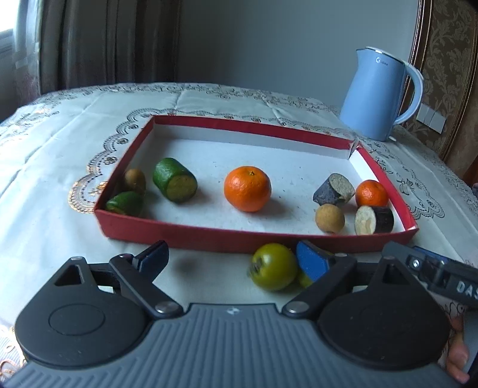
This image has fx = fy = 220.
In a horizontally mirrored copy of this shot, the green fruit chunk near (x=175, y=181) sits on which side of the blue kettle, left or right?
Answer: Right
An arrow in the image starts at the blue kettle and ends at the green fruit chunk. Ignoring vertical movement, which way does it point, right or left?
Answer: Left
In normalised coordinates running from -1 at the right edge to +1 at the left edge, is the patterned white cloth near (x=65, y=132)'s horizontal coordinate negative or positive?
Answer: Positive
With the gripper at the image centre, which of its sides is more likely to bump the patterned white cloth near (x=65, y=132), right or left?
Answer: Left
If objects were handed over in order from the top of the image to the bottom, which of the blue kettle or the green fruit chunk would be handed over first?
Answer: The blue kettle
